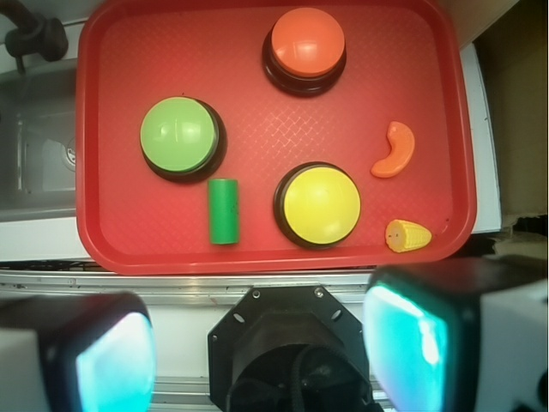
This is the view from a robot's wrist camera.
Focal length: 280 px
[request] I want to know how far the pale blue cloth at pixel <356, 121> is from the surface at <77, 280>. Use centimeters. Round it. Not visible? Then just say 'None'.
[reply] None
[request] Locate the green cylinder with one point. Not visible? Then just say 'None'.
[reply] <225, 210>
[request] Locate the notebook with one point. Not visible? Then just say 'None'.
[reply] None
[request] Give the pixel coordinates of a yellow-topped button. Not visible? Then just say 'None'.
[reply] <320, 204>
[request] Give me the depth of the orange button at pixel <307, 46>. Use centimeters. Round it. Not visible? Then just say 'None'.
[reply] 26 centimeters
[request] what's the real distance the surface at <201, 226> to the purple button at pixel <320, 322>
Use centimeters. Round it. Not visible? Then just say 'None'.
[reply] None
[request] Where along the depth axis is the red tray at pixel <111, 104>, counting from the camera in centimeters? Round it. Not visible? Then just say 'None'.
[reply] 30 centimeters
